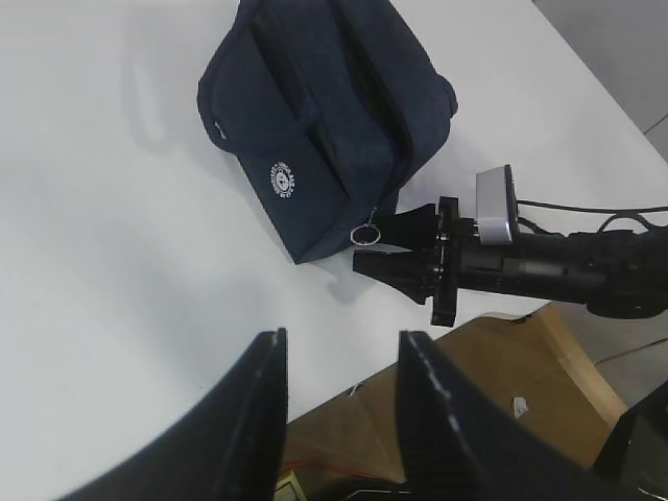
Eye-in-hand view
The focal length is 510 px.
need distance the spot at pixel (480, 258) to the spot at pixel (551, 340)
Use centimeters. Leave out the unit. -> 153.3
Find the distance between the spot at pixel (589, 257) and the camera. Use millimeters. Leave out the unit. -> 371
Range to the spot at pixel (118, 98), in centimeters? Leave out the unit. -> 54.2
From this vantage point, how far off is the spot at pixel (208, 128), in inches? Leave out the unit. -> 19.2
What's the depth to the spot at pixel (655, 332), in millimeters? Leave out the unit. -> 1514
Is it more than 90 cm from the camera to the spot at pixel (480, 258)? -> No.
